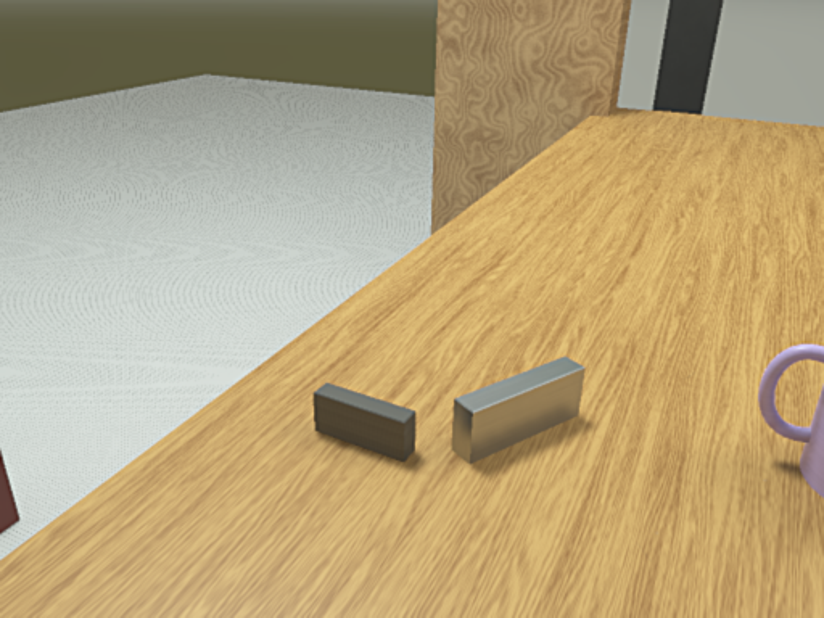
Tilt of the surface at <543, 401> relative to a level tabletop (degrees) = 90
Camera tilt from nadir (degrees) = 64
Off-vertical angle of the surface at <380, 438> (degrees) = 0
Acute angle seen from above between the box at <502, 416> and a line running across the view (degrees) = 35
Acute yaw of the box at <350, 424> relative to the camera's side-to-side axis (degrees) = 29
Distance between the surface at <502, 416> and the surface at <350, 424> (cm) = 10.5
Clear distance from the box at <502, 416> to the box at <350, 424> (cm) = 2.5
